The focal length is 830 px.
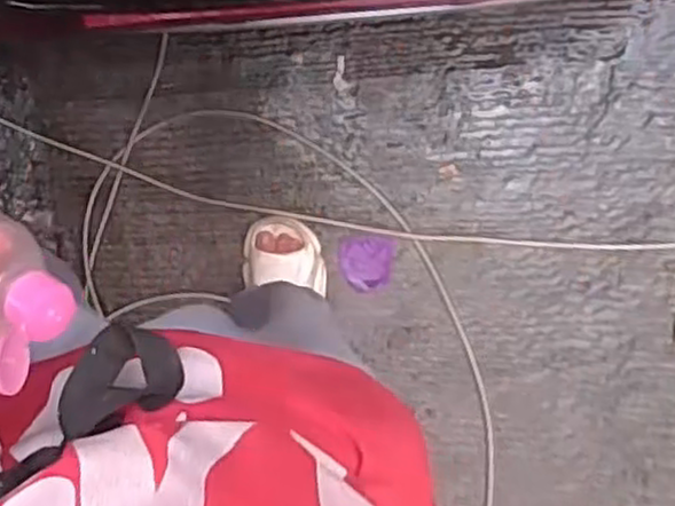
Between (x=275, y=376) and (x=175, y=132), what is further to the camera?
(x=175, y=132)

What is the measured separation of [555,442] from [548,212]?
1.107 ft

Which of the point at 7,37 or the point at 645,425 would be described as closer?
the point at 7,37

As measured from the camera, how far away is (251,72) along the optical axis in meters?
1.214

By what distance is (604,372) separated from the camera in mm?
1319

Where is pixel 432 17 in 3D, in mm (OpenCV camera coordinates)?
(132, -340, 1211)

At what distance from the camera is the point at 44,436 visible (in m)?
0.466

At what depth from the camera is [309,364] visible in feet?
1.916

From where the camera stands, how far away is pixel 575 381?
4.335 feet

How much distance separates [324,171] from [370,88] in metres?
0.138

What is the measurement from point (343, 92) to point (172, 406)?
32.86 inches

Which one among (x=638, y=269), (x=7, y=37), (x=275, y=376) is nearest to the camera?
(x=275, y=376)

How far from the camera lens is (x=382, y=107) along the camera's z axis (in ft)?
4.044

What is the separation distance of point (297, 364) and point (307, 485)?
183 millimetres

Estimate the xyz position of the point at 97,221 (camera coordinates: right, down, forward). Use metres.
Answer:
(-0.367, -0.047, 1.235)

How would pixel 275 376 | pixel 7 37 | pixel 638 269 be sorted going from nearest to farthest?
pixel 275 376 → pixel 7 37 → pixel 638 269

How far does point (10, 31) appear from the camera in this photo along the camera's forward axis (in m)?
1.154

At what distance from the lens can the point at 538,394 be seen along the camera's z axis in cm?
132.1

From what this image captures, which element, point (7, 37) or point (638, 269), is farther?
point (638, 269)

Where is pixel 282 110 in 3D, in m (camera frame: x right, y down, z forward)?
(-0.084, -0.214, 1.232)

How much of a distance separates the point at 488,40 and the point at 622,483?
66.6 cm

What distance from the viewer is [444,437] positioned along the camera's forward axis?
4.335 feet

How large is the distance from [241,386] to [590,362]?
0.901 m
